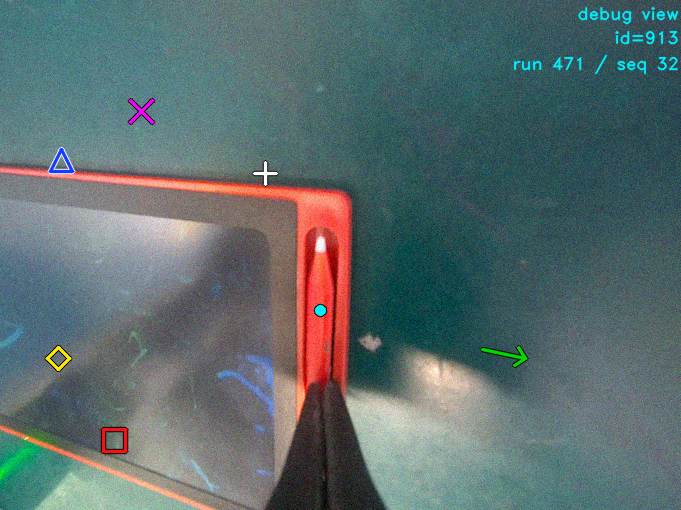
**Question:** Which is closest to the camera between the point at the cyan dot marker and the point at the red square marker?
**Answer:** the point at the cyan dot marker

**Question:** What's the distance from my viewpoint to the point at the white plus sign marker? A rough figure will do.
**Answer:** 8 cm

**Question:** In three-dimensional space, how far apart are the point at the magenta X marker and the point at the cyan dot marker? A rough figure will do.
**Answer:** 8 cm

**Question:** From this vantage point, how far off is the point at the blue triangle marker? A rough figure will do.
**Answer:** 10 cm

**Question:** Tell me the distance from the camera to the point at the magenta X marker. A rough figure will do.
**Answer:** 8 cm

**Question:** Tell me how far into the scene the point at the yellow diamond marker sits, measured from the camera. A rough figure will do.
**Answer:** 12 cm

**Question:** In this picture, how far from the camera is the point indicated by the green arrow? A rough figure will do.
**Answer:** 9 cm

